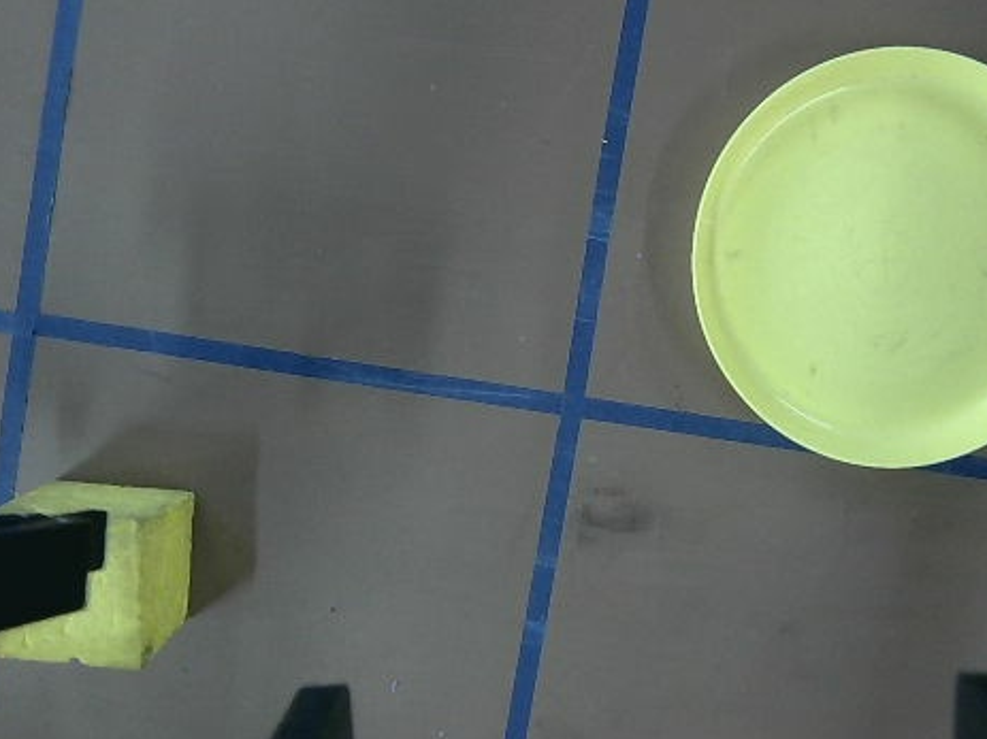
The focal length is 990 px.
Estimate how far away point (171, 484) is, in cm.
44.2
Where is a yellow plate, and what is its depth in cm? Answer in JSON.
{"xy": [896, 260], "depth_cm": 45.0}
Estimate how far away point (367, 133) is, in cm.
43.6
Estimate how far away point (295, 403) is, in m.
0.443
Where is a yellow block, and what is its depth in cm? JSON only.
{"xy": [133, 612], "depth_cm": 38.5}
